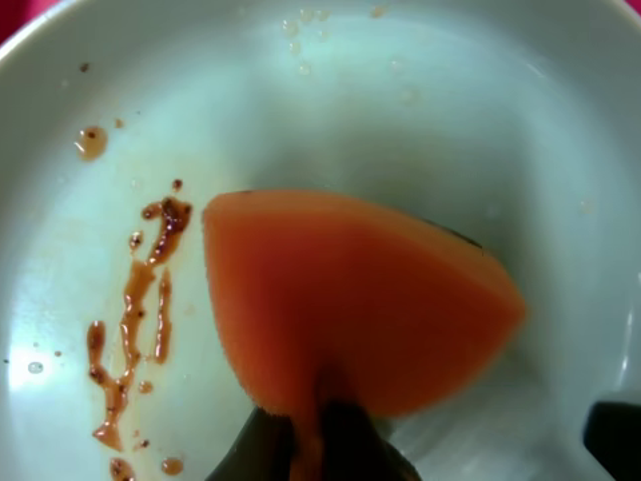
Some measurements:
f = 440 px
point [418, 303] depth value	100 millimeters
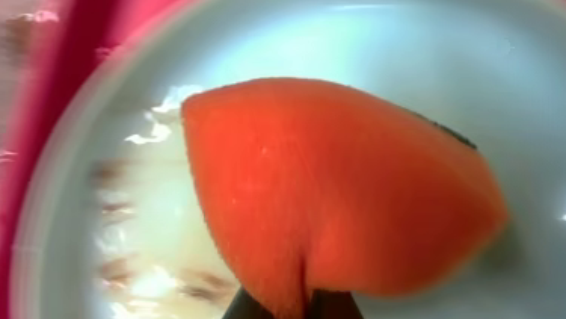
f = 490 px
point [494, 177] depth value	144 millimeters
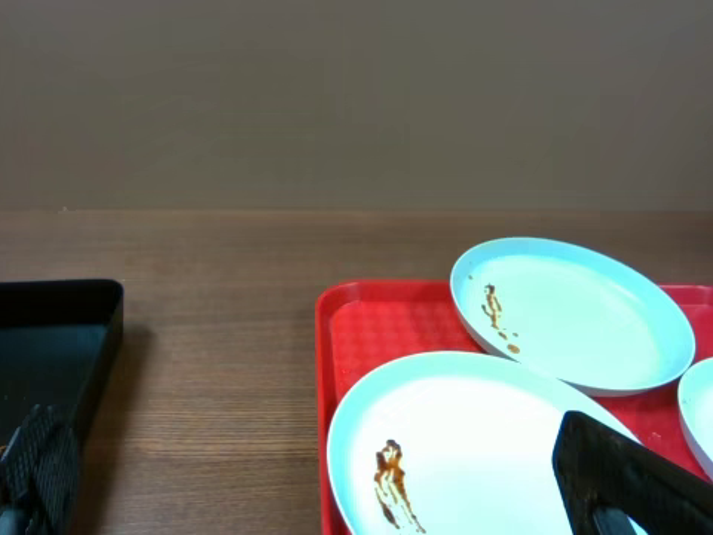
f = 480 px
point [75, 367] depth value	336 millimeters
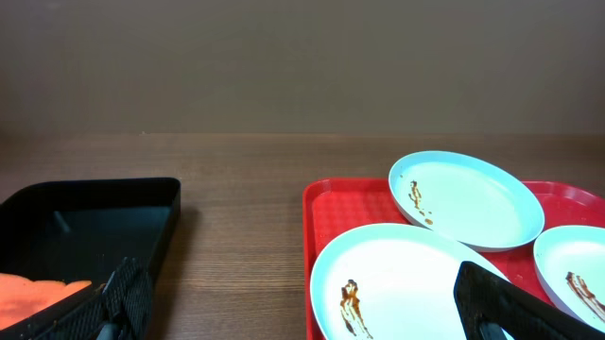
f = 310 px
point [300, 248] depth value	343 millimeters
